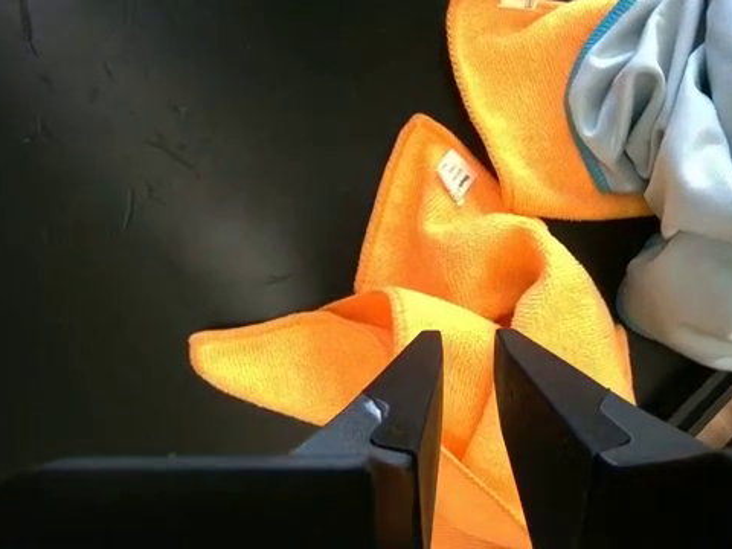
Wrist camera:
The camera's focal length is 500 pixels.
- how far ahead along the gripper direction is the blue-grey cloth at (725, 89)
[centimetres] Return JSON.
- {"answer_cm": 13.1}
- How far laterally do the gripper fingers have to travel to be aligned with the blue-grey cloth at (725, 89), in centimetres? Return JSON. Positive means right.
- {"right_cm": 11.5}
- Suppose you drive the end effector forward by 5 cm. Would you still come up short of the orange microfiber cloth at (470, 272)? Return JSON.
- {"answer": true}
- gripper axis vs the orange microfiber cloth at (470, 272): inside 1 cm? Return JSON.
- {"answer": false}
